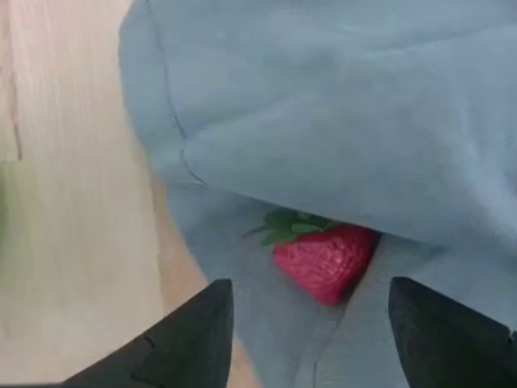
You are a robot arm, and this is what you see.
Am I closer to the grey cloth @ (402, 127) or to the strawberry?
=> The nearer one: the strawberry.
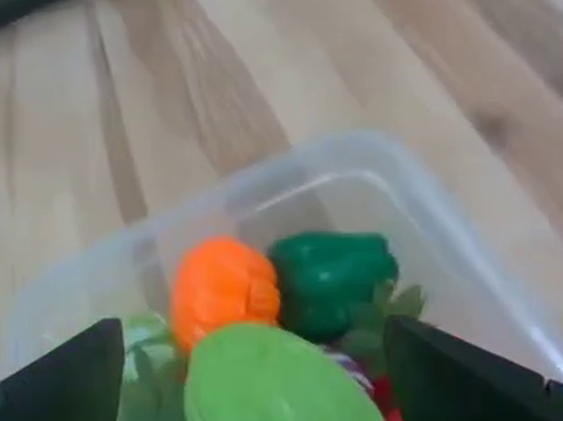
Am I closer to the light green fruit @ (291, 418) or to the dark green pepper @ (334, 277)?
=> The nearer one: the light green fruit.
